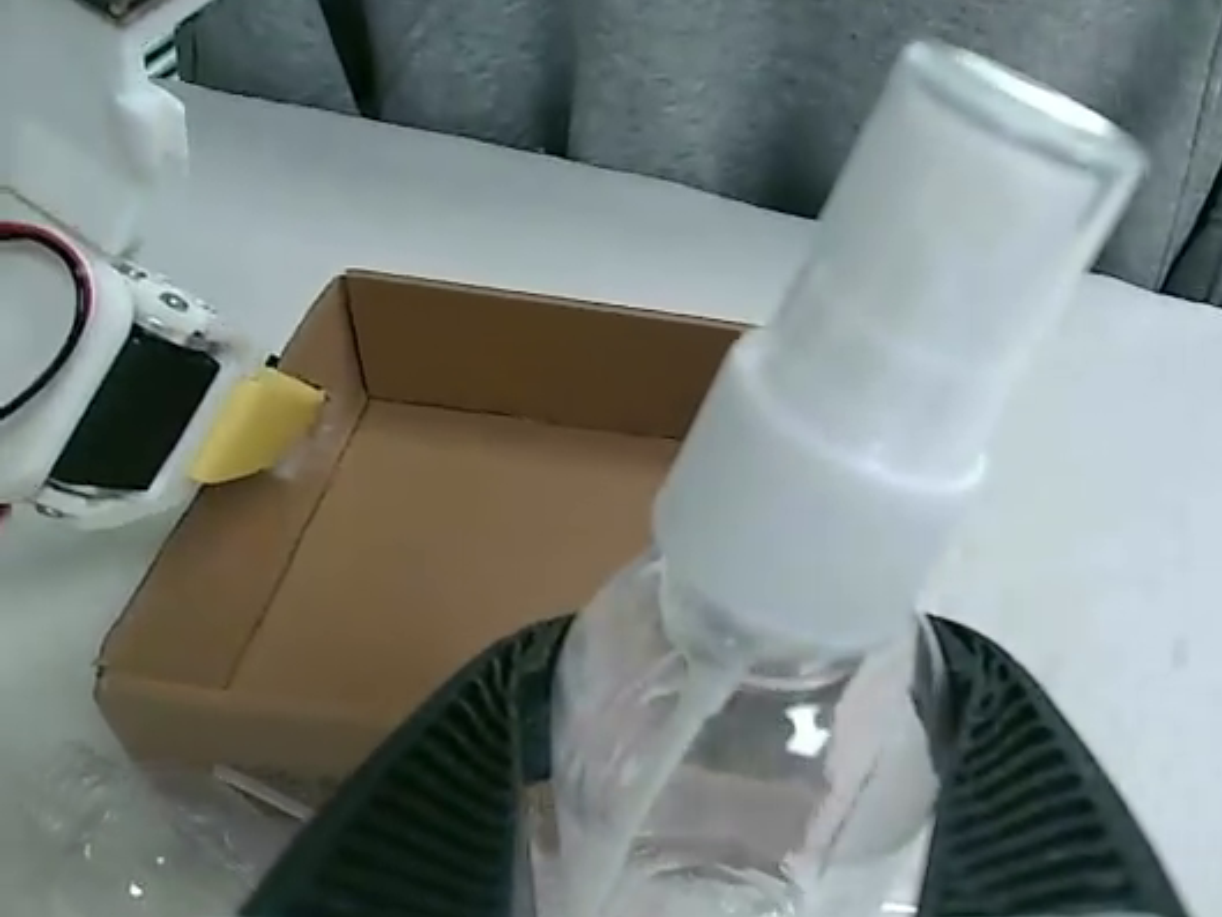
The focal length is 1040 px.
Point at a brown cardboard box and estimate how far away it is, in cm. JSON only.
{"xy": [474, 481], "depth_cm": 34.4}
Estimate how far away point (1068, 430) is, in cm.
40.7
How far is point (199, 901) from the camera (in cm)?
24.2
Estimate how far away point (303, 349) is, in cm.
31.2
